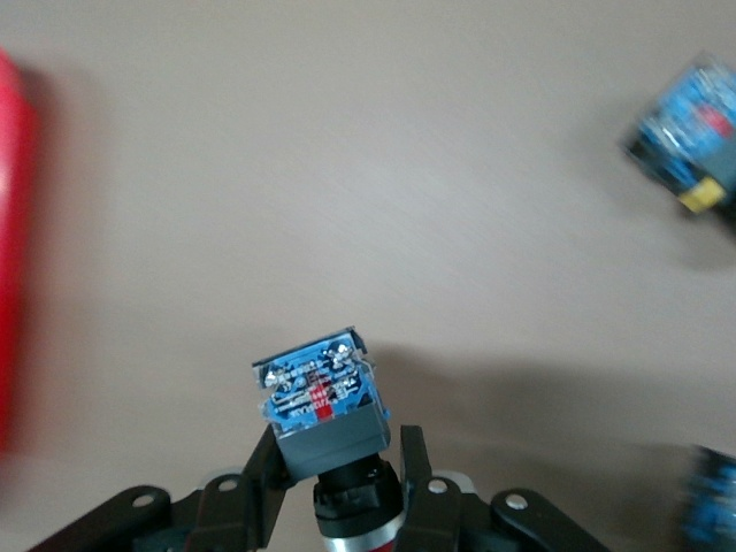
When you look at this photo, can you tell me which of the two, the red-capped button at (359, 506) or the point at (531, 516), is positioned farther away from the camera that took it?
the red-capped button at (359, 506)
